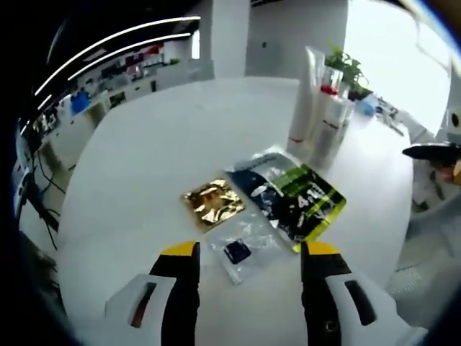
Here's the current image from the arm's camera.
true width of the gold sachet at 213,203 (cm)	6
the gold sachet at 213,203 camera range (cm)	18
